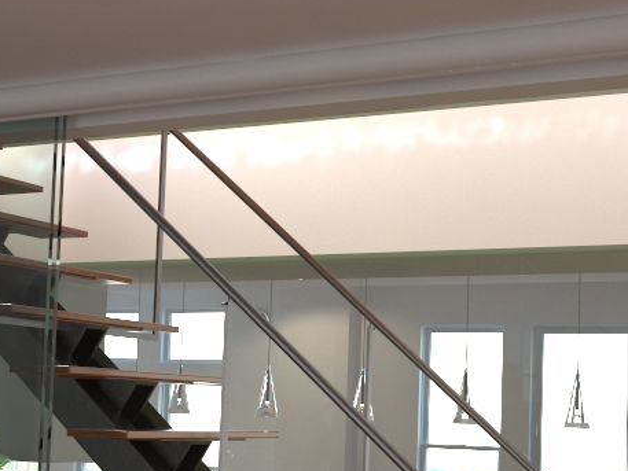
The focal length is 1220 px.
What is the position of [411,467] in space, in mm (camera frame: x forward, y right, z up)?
(2711, 220, -523)

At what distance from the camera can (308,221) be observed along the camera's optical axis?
17.6 ft

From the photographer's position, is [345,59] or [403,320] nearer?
[345,59]

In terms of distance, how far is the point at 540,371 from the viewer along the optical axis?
4.91m

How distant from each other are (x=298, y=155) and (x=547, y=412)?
1.58m

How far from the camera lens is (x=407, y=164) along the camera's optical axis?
5175 millimetres

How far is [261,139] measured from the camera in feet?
18.2

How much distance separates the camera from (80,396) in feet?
11.6

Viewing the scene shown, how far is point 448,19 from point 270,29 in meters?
0.37

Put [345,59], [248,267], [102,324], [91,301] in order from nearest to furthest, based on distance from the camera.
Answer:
1. [345,59]
2. [102,324]
3. [248,267]
4. [91,301]

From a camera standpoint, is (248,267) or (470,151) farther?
(248,267)

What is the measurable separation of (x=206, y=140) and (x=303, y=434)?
1.42m

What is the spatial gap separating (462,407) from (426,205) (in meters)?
1.71

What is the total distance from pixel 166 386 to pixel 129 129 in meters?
2.87

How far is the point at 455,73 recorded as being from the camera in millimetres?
2517

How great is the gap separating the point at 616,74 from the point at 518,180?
2.49 metres

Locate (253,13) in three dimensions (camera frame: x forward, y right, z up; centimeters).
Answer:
(240, -12, 43)

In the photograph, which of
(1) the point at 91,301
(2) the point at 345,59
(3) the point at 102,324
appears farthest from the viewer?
(1) the point at 91,301

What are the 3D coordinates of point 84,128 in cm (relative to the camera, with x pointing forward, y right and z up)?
(311, -57, 27)

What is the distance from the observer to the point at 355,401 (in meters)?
5.30

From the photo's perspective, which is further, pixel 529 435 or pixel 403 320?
pixel 403 320

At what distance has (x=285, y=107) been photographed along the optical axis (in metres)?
2.81

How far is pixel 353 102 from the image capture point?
274 centimetres
